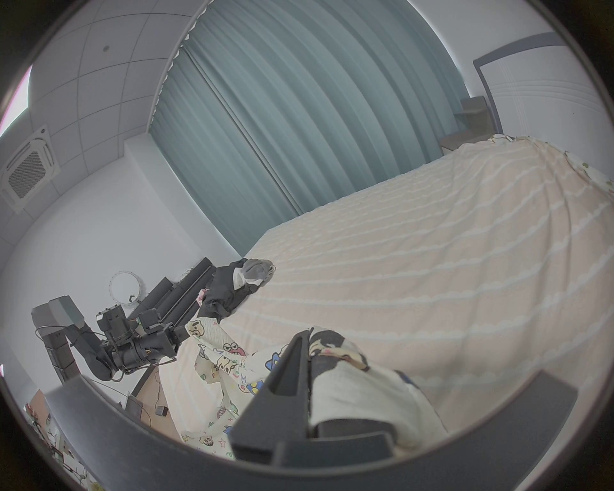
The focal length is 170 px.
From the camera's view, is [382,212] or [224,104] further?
[224,104]

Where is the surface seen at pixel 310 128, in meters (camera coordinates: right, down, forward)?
(0.027, -0.930, 1.140)

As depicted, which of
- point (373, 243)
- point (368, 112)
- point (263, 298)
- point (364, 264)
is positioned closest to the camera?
point (364, 264)

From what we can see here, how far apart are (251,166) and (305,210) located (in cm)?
73.1

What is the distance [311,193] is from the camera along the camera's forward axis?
152.4 centimetres

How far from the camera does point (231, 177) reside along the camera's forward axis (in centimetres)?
174.5

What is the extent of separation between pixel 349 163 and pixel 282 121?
2.159 ft

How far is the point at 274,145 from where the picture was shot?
4.387 feet

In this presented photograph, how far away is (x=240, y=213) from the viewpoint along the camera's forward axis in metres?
2.09

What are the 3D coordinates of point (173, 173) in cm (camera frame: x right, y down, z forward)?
(-214.0, -116.1, 207.0)

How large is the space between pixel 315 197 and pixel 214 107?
1429mm

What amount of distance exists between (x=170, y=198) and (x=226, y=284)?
2338 mm

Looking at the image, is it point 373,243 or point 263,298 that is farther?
point 263,298

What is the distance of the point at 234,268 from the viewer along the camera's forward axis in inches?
29.17

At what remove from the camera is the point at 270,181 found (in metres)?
1.60

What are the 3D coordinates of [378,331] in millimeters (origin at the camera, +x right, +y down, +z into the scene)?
(137, 167, 282)

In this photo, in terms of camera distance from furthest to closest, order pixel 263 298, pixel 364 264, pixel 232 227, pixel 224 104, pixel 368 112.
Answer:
pixel 232 227
pixel 224 104
pixel 368 112
pixel 263 298
pixel 364 264

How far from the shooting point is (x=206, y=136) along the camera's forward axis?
4.908 ft

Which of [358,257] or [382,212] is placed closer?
[358,257]

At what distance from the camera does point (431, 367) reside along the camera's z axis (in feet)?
0.56

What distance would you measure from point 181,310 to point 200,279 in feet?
1.74

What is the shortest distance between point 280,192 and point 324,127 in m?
0.77

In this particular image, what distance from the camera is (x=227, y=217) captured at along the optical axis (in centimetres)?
224.7
